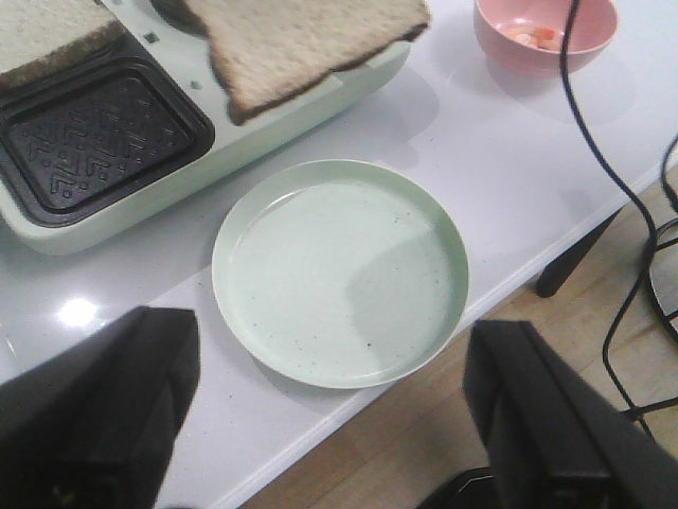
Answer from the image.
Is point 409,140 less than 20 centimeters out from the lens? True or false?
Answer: False.
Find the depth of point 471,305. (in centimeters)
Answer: 38.2 centimeters.
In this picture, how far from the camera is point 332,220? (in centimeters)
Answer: 41.1 centimeters.
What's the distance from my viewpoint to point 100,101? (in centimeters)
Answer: 38.9 centimeters.
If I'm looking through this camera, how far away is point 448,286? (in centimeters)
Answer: 38.3 centimeters.
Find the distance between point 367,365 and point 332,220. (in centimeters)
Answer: 11.9 centimeters.
